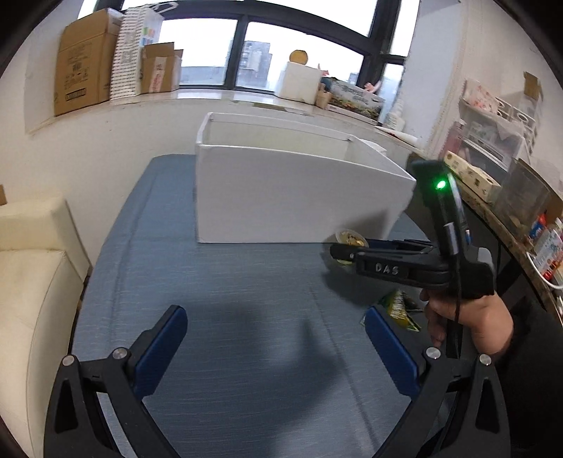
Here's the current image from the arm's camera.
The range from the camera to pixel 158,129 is 0.43 m.
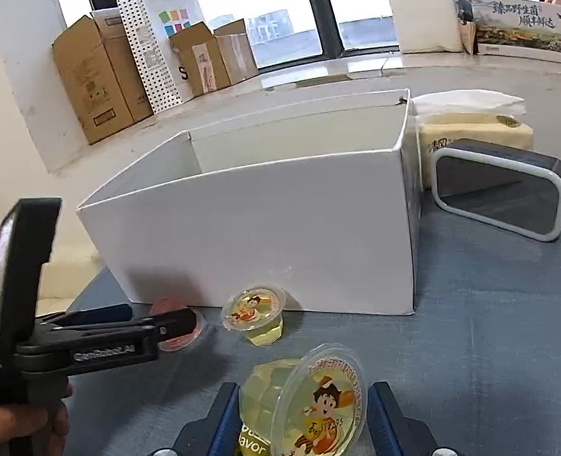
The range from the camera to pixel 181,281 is 0.29 m.
